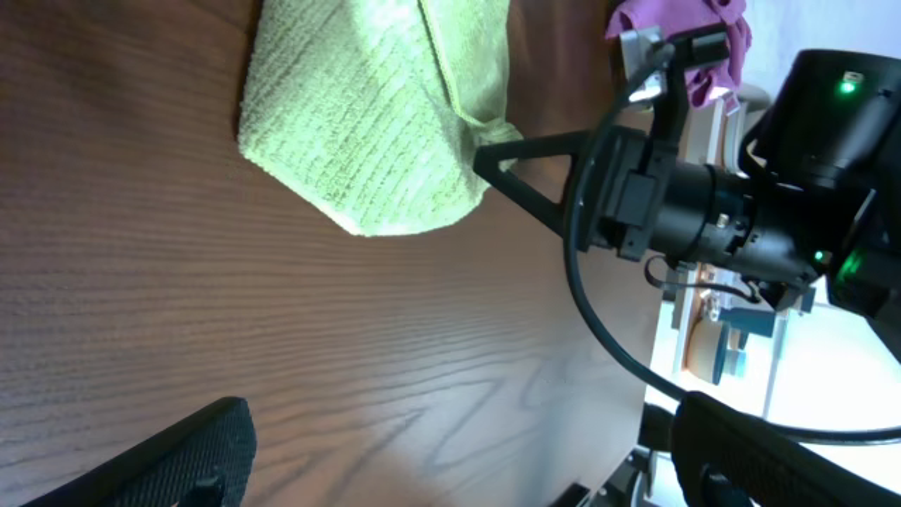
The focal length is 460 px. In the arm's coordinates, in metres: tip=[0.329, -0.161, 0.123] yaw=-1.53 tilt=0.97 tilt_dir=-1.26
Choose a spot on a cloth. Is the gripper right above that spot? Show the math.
Cloth: pixel (373, 106)
Where the gripper would land: (161, 292)
Error right in the image ≈ 0.095 m
Error up in the image ≈ 0.073 m
Image right, in the arm's axes = (cos(yaw), sin(yaw)) = (cos(-1.53), sin(-1.53)) = (0.041, -0.999)
Image up, in the arm's axes = (-sin(yaw), cos(yaw)) = (0.999, 0.041)
Move = error right * image right + error up * image up = 0.095 * (0.041, -0.999) + 0.073 * (0.999, 0.041) = (0.077, -0.092) m
Target = tip + move = (0.329, -0.161) + (0.077, -0.092) = (0.406, -0.253) m
Distance to move = sqrt(0.077^2 + (-0.092)^2) = 0.120 m
Lined up (within 0.02 m)? 0.120 >= 0.02, so no
